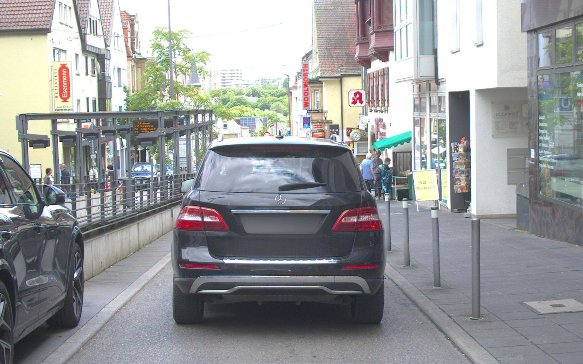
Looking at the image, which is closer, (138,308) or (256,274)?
(256,274)

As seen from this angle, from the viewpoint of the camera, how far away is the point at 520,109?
76.7 feet

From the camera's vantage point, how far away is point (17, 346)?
6.72 m

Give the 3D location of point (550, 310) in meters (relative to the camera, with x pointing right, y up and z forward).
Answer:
(2.51, -1.26, 10.03)

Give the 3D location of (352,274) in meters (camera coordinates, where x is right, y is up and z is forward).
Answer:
(0.50, -0.75, 8.23)

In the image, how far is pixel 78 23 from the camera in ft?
202

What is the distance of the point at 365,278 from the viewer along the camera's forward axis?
8639mm

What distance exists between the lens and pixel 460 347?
28.2 ft

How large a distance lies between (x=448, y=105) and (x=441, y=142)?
1.77 m

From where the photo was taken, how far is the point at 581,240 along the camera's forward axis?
50.9 feet

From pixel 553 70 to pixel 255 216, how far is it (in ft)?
32.0

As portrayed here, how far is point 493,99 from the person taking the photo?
2333 cm

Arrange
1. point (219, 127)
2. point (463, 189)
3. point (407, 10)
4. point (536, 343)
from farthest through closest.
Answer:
point (219, 127) → point (407, 10) → point (463, 189) → point (536, 343)

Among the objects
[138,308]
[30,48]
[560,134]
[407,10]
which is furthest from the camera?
[30,48]

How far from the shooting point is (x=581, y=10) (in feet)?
49.2

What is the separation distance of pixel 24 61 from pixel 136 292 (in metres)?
46.2

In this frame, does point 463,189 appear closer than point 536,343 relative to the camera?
No

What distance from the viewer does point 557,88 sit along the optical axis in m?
17.0

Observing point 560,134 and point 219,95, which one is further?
point 219,95

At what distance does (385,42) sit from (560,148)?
22.8 m

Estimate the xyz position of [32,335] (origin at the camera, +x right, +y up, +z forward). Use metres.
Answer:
(-1.85, -1.12, 7.48)

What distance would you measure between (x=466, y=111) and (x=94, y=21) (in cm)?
4455

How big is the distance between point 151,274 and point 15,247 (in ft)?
22.7
